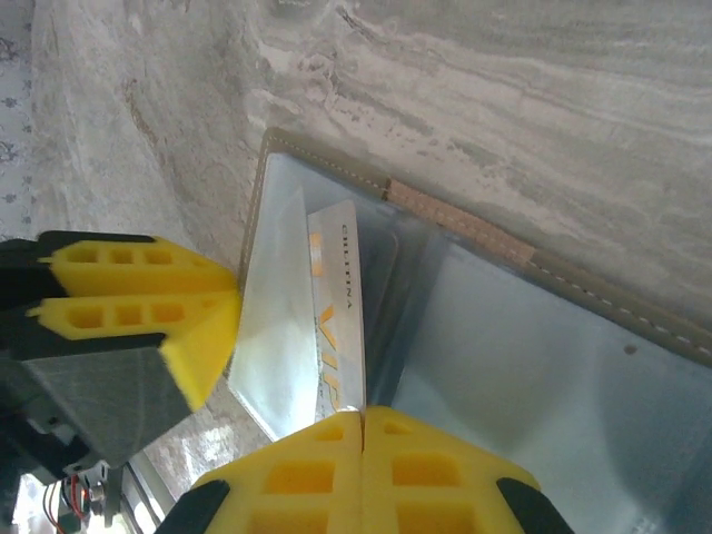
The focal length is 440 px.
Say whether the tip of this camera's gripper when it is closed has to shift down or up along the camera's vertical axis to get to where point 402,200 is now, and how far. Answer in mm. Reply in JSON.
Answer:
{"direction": "up", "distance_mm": 53}

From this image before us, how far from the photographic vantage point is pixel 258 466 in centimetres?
6.8

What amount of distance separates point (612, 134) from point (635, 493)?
68 mm

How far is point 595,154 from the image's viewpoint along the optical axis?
0.083 meters

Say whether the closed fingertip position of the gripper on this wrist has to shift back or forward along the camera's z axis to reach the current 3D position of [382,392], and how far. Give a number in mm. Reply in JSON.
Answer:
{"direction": "forward", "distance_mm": 32}

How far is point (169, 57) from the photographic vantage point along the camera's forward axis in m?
0.219

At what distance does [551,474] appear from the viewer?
0.302 ft

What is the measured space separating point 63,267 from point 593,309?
159 millimetres

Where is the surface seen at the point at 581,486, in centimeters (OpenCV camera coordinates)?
(4.6, 4.5, 8.8)

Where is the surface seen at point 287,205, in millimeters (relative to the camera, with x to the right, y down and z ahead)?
(-24, -22, 151)

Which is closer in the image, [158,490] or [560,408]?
[560,408]

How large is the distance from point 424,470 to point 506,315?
1.62 inches

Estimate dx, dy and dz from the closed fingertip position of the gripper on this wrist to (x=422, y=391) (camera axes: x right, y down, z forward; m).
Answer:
(0.016, -0.003, 0.022)

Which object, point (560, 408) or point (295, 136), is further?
point (295, 136)

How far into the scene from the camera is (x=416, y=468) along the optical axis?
7.2 centimetres

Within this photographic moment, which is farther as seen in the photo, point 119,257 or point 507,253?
point 119,257

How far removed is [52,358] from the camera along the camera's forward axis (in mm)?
116

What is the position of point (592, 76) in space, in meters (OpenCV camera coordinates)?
(0.045, -0.037, 0.083)

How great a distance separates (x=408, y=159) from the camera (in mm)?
115

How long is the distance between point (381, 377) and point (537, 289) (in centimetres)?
5.3

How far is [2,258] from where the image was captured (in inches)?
5.58

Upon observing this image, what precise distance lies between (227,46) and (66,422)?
0.494 ft

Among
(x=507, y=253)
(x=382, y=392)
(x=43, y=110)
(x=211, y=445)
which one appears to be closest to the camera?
(x=507, y=253)

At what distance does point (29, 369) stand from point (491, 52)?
141 millimetres

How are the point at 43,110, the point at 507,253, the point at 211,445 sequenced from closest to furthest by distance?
the point at 507,253 → the point at 211,445 → the point at 43,110

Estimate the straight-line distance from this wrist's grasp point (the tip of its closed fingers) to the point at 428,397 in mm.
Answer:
27

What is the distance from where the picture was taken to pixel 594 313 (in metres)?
0.085
